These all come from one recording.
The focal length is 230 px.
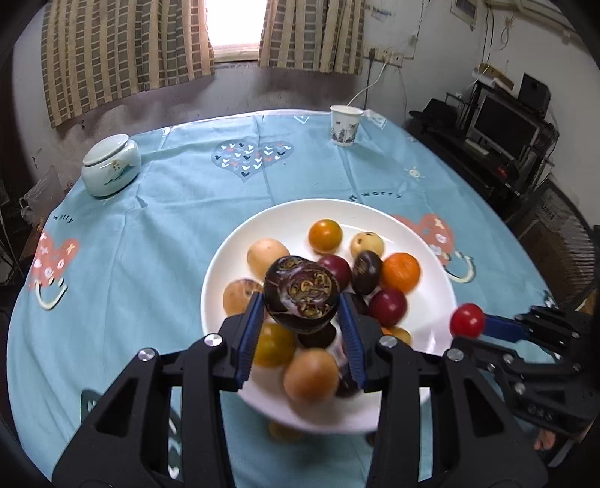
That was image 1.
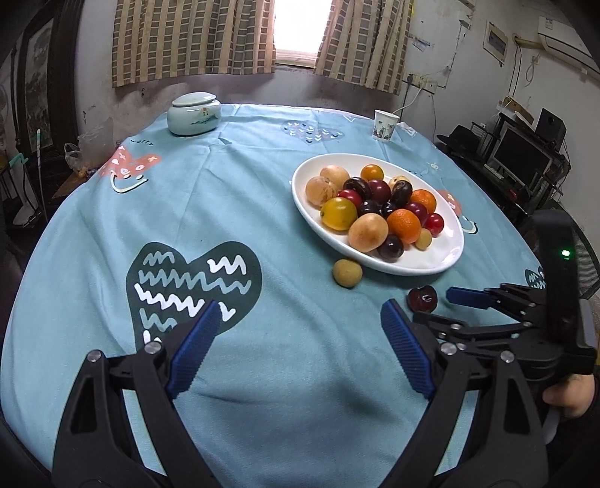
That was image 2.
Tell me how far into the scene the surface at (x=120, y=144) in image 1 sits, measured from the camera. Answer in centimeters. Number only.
30.6
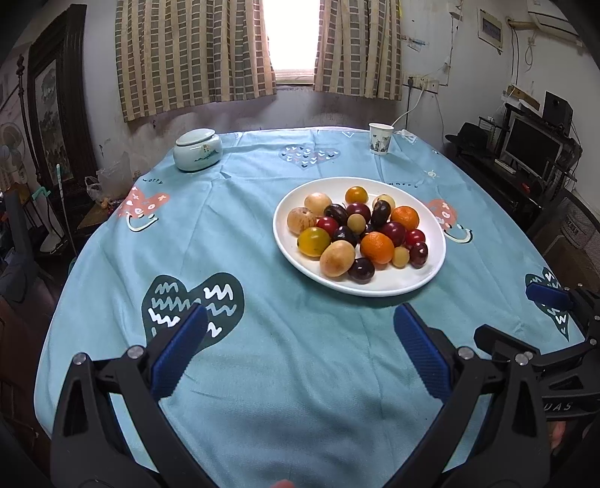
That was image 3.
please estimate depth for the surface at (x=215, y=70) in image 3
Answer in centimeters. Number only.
80.1
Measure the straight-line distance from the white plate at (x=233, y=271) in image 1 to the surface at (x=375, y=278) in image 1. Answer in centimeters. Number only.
13.8
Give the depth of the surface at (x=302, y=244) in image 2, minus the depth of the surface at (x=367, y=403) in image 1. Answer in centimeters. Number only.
10.3
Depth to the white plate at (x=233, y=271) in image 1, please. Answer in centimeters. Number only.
22.4
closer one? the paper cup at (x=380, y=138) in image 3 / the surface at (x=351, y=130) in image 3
paper cup at (x=380, y=138) in image 3
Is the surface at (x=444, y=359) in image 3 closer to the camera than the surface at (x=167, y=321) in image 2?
Yes.
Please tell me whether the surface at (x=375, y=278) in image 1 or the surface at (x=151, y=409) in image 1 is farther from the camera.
surface at (x=375, y=278) in image 1
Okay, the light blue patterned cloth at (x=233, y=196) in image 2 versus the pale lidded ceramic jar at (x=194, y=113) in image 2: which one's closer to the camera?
light blue patterned cloth
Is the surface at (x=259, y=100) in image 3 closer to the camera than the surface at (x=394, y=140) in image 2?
No.
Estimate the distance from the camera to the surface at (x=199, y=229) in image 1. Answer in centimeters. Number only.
28.6
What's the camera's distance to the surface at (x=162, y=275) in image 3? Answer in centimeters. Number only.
28.4
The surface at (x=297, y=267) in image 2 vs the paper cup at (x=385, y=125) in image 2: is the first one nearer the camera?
Yes.
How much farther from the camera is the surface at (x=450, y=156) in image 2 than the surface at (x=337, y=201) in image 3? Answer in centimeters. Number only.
73.6
